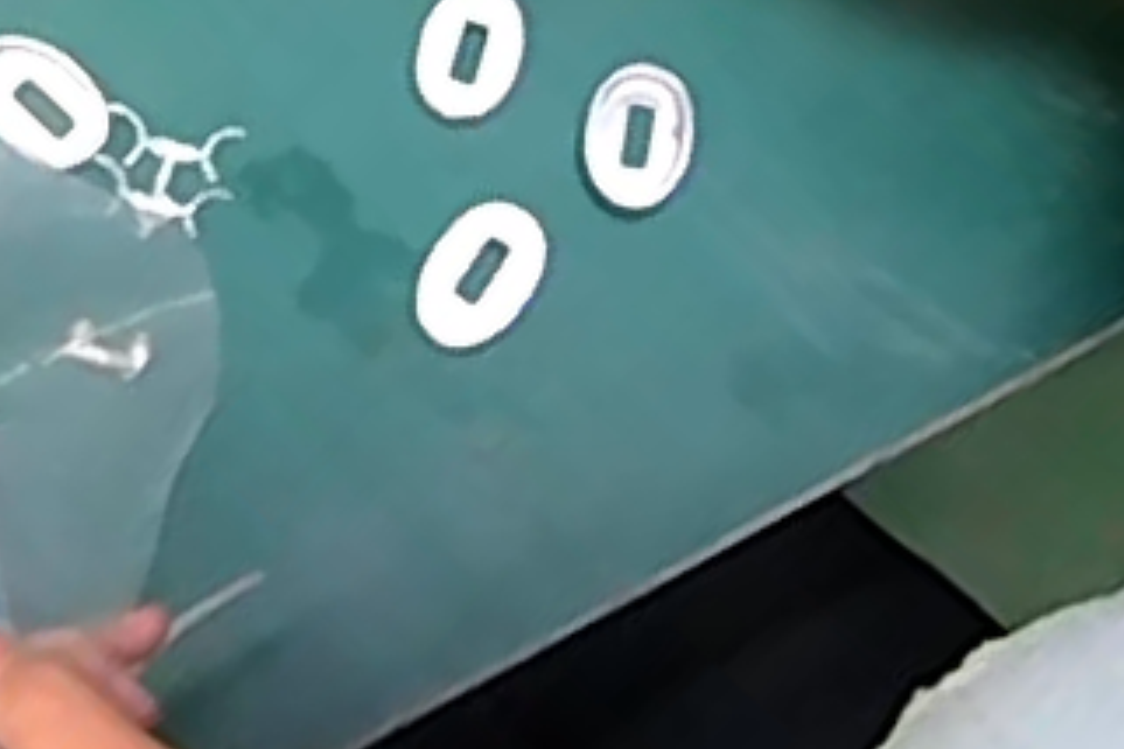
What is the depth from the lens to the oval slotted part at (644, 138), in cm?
49.1
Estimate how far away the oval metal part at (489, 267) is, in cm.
48.0
